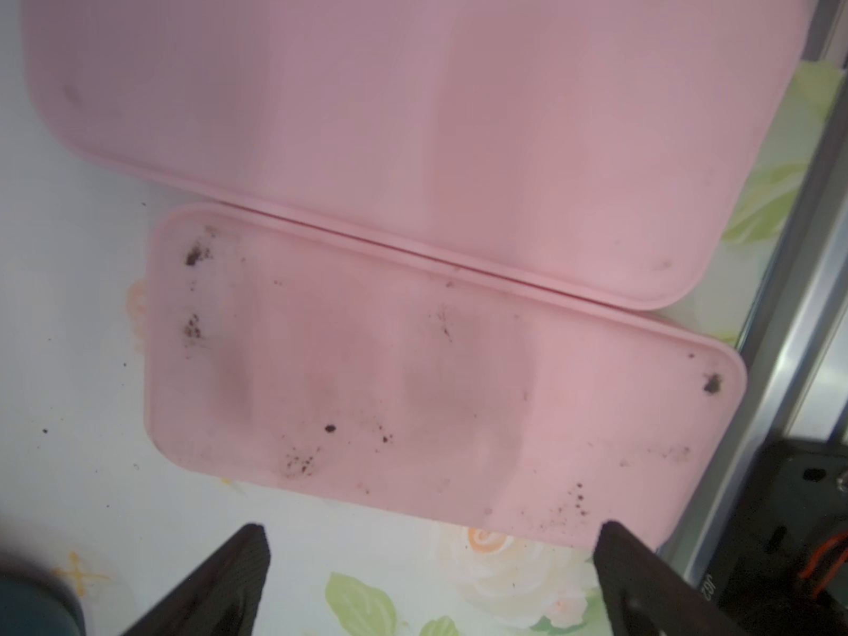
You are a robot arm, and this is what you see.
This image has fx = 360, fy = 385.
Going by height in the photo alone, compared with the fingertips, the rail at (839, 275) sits higher.
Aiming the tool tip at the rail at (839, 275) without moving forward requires 15.6 cm right and 4.5 cm up.
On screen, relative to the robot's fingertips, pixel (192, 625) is lower.
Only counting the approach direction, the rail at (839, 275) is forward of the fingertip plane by 7.0 cm.
